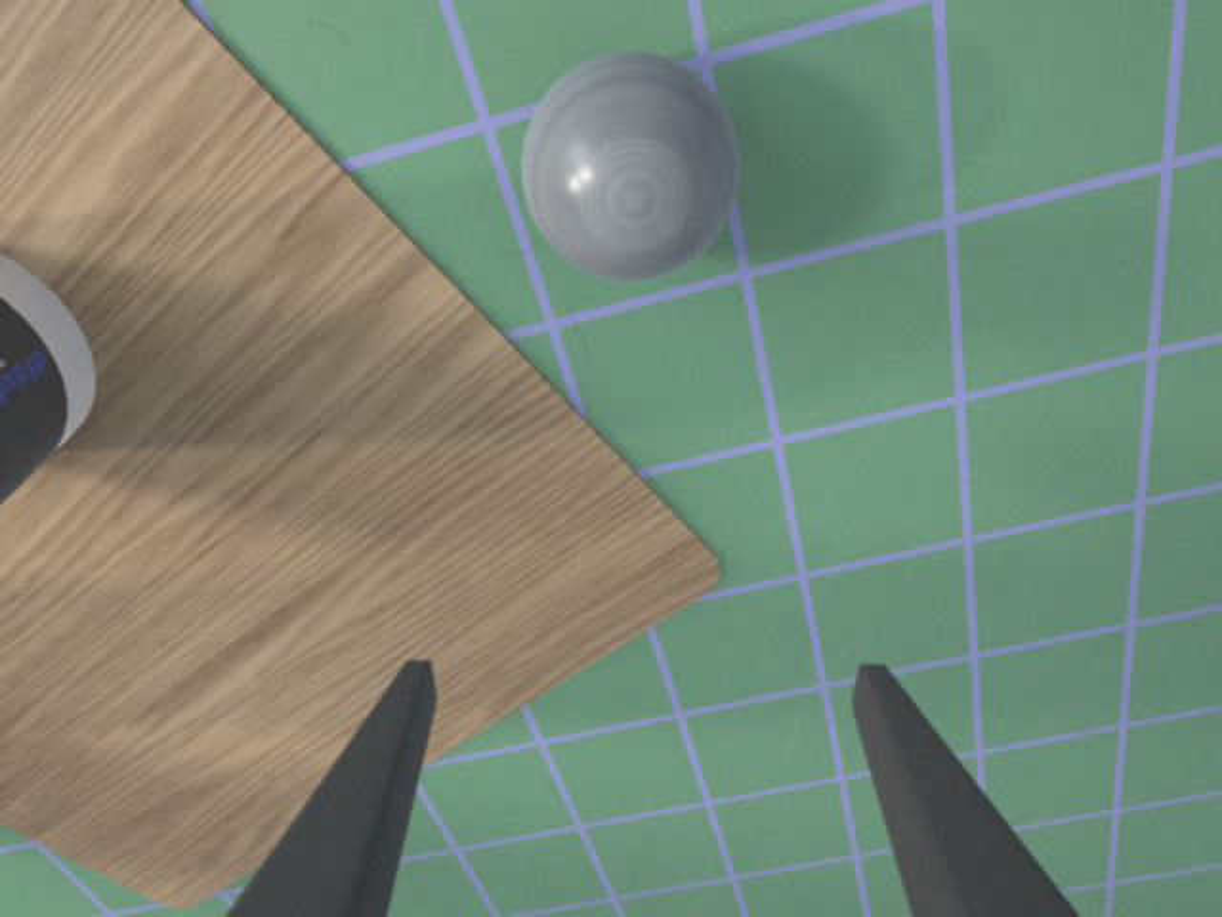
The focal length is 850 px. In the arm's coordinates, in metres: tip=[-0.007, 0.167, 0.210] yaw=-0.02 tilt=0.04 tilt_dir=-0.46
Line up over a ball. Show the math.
Ball: pixel (631, 165)
Spot straight below the gripper: (620, 352)
Offset right in the picture ~ 0.001 m
Offset up in the picture ~ 0.062 m
Picture right, in the arm's axes = (cos(yaw), sin(yaw)) = (cos(-0.02), sin(-0.02)) = (1.000, -0.020)
Picture up, in the arm's axes = (-sin(yaw), cos(yaw)) = (0.020, 1.000)
Move = offset right * picture right + offset up * picture up = 0.001 * (1.000, -0.020) + 0.062 * (0.020, 1.000) = (0.002, 0.062) m
New position = tip + move = (-0.007, 0.167) + (0.002, 0.062) = (-0.005, 0.229) m
Length of the move = sqrt(0.002**2 + 0.062**2) = 0.062 m
Lined up already (within 0.02 m)? 0.062 >= 0.02, so no
